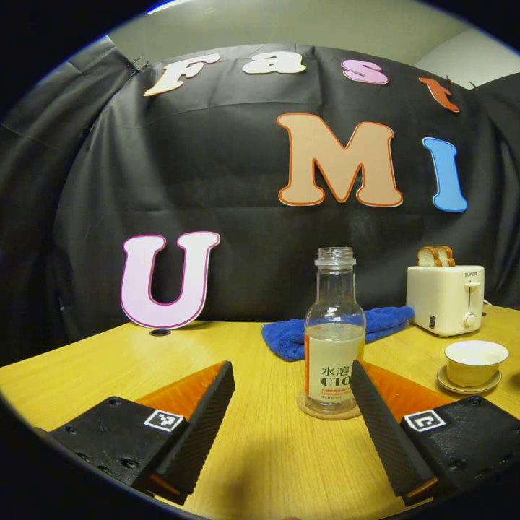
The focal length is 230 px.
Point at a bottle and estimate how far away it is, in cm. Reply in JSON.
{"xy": [334, 320], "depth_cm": 18.6}
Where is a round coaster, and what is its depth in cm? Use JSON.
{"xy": [354, 412], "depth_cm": 18.2}
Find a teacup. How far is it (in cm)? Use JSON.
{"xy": [476, 356], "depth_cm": 19.0}
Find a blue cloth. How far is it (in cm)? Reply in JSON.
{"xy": [386, 320], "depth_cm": 43.9}
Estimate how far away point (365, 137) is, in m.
0.560
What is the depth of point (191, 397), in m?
0.089
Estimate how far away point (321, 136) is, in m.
0.551
